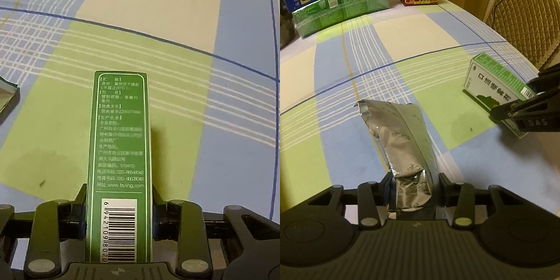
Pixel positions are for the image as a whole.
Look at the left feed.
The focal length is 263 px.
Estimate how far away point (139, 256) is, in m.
0.094
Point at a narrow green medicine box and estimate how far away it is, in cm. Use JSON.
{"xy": [118, 138], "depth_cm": 11.5}
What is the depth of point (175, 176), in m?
0.191
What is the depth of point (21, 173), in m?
0.185
